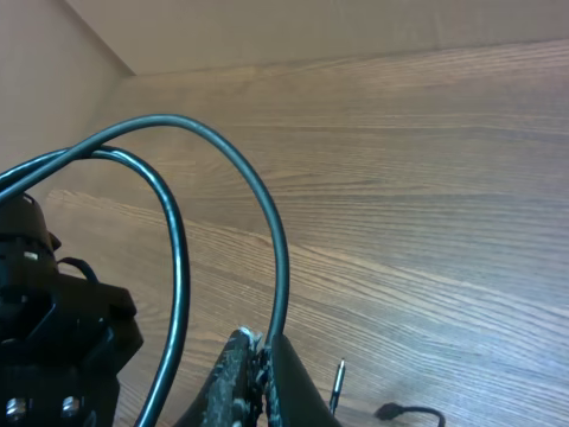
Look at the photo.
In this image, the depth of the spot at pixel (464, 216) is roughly 490 mm.
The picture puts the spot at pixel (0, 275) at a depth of 140 mm.
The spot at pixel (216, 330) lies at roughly 564 mm from the camera.
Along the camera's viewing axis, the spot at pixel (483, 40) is 595 mm out.
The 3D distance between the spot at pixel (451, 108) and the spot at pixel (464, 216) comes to 181 mm.
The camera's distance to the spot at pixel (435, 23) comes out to 601 mm.
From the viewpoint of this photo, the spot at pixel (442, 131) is 562 mm away.
